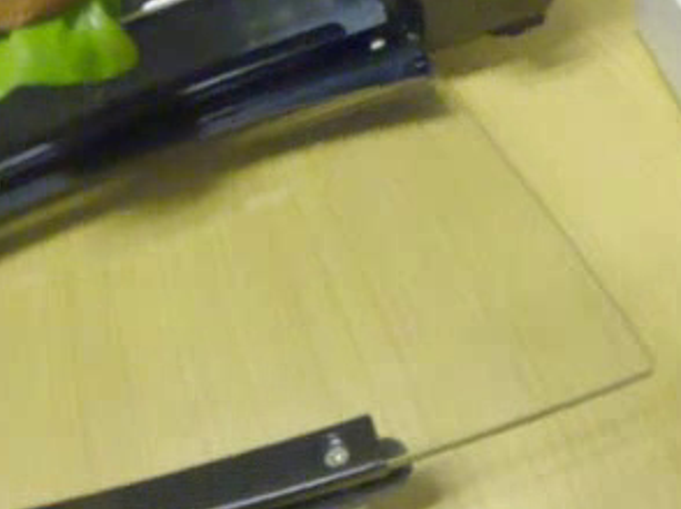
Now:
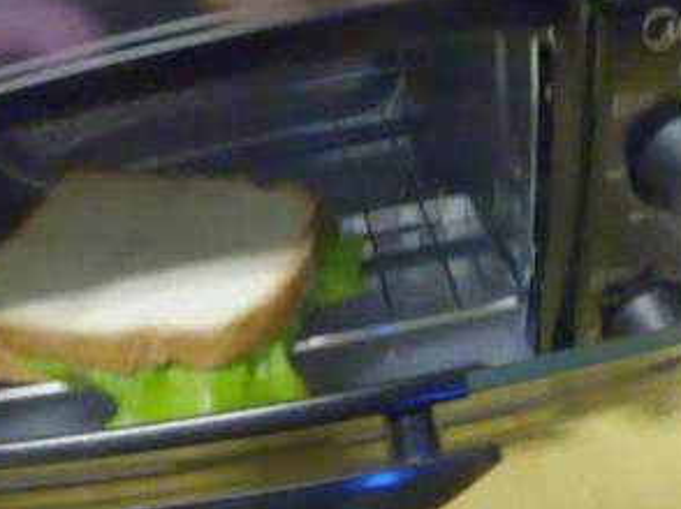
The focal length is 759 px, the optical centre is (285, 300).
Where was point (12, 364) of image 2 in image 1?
out of view
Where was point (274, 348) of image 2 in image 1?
[92, 3]
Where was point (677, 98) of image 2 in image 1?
out of view
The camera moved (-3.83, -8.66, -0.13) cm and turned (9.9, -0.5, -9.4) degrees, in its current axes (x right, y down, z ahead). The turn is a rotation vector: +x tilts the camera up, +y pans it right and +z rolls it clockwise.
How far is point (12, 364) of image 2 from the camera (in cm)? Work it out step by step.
Same point in image 1: out of view, so can't triangulate
Estimated depth: about 23.7 cm
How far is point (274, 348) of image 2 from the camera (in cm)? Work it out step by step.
Same point in image 1: (92, 3)
Lens distortion: too large to triangulate
Estimated depth: about 21.8 cm
